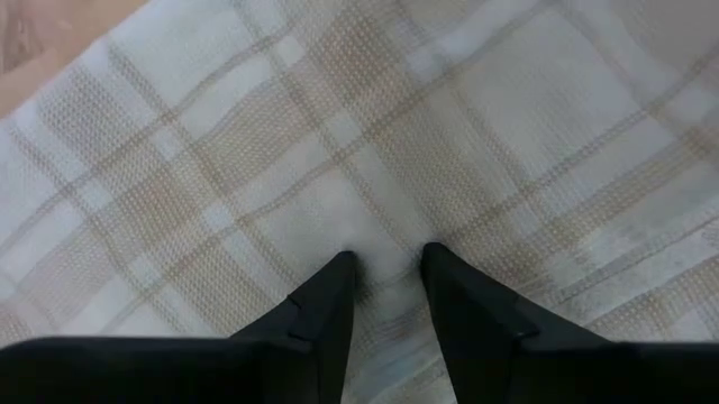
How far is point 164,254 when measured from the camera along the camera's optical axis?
11.2 centimetres

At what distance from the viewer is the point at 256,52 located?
4.06 inches

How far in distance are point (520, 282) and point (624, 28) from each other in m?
0.070

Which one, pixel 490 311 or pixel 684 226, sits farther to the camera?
pixel 684 226

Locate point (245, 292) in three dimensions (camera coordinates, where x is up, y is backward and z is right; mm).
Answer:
(-26, -110, -35)

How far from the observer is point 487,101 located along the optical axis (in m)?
0.098

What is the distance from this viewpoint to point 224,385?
0.036 meters

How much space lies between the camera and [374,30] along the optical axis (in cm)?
9.8

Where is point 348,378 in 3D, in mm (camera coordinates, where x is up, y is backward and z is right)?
(-52, -108, -4)

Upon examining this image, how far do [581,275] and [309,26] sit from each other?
10.1 cm

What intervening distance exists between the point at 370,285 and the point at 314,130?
0.155 feet

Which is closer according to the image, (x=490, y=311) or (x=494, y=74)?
(x=490, y=311)

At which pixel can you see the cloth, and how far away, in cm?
(371, 168), 10.3 cm

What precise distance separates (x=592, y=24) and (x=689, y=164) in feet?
0.142

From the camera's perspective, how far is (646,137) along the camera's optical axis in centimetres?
9.3

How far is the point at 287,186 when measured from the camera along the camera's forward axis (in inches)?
4.16

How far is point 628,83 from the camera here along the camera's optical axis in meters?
0.092
